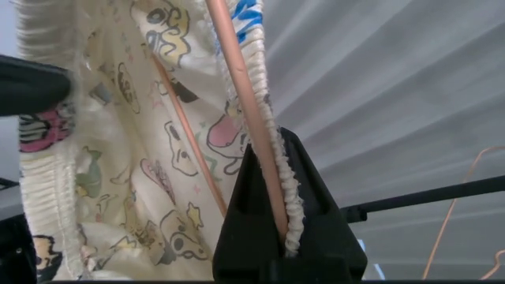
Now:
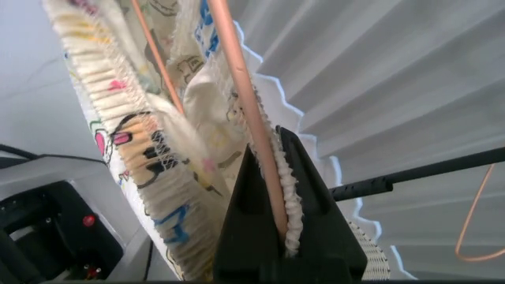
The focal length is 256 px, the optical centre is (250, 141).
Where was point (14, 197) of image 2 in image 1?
out of view
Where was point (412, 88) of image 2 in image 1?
[388, 112]
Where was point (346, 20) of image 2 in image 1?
[326, 47]
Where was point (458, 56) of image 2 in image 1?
[428, 84]
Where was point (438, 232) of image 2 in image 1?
[417, 250]
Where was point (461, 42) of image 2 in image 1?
[431, 71]
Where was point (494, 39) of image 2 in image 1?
[458, 70]
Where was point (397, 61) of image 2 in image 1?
[373, 86]
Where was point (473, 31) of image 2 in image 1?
[440, 62]
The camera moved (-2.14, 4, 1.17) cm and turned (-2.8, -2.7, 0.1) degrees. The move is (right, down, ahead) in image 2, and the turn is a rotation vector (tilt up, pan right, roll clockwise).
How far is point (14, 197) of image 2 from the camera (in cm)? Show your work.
Match in image 1: out of view, so can't triangulate
Depth by eye ~ 62.4 cm
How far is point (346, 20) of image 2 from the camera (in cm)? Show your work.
Match in image 1: (326, 47)
Lens distortion: small
Corrected for the turn = (326, 47) rotated by (2.8, 2.7, -0.1) degrees = (341, 31)
Shift in y = 31 - 20 = 11 px
Pixels from centre = 31 - 141 = -110 px
Depth = (focal length * move down - pixels from centre * move ahead) / shift = (256 * 4 - (-110) * 1.17) / 11 = (1024 - (-128.7)) / 11 = 1152.7 / 11 = 104.8 cm
